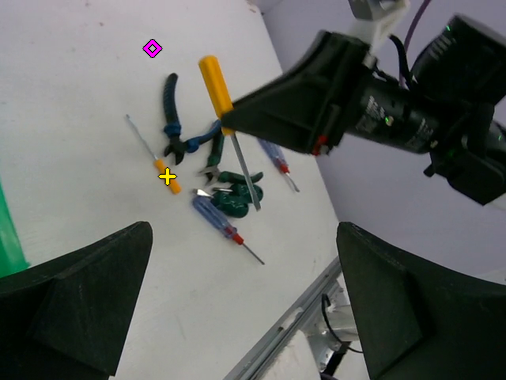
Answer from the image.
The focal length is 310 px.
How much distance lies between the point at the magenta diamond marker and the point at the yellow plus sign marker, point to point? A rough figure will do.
Just about 21 cm.
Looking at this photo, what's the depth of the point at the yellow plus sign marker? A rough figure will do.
About 40 cm from the camera.
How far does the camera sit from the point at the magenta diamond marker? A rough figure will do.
The point at the magenta diamond marker sits about 47 cm away.
